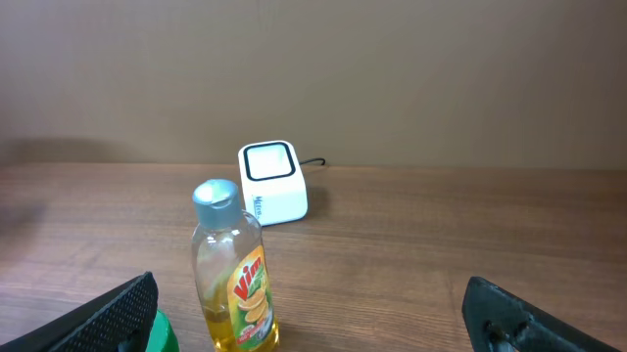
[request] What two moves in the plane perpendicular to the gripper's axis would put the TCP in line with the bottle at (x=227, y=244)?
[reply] 60 millimeters to the left / 70 millimeters down
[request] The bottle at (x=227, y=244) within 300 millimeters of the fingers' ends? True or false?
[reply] true
